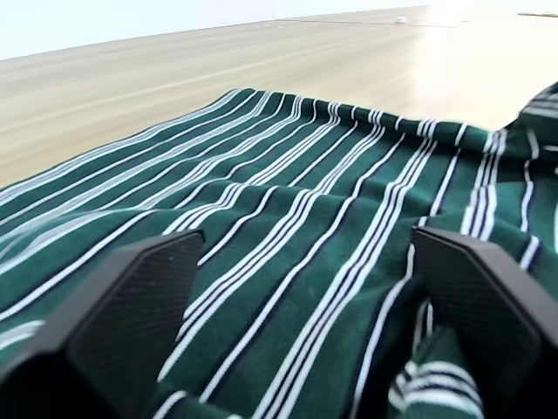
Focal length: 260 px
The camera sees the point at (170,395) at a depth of 0.066 m.
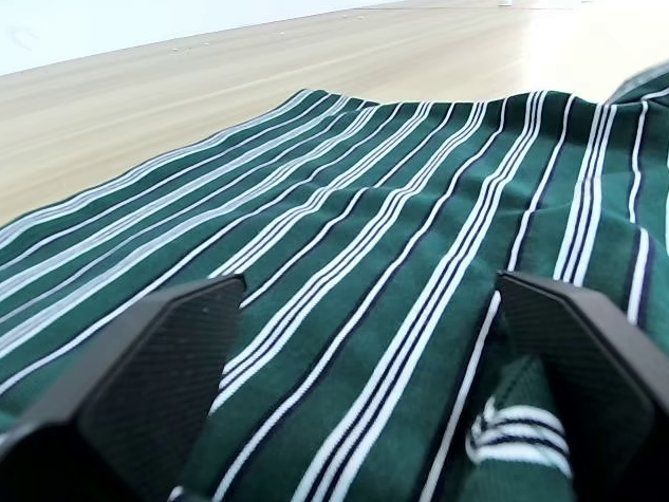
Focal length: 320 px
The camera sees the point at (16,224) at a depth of 0.194 m.
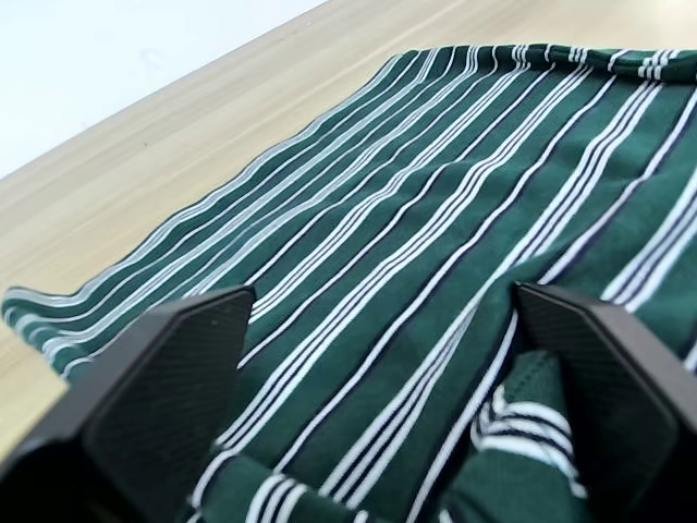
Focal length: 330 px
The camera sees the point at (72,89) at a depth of 0.437 m.
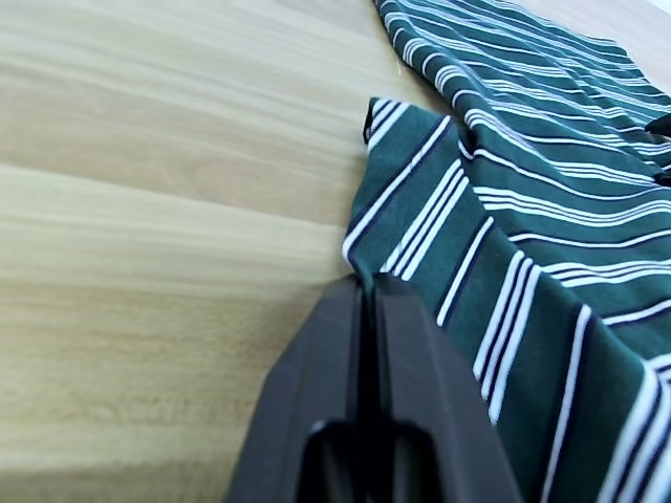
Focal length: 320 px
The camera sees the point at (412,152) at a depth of 0.104 m.
